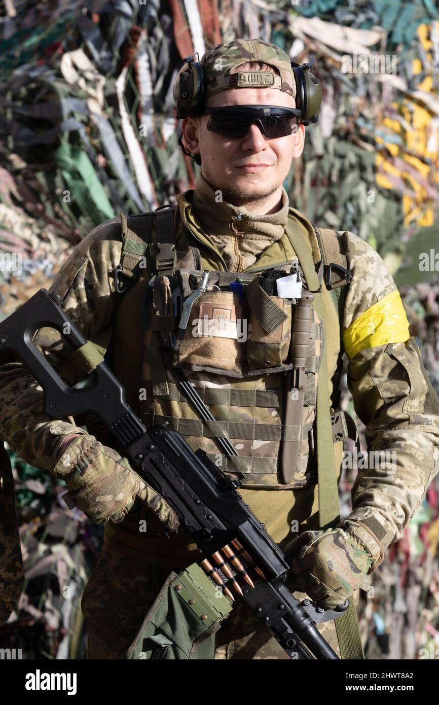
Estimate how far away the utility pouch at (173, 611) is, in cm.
209.6
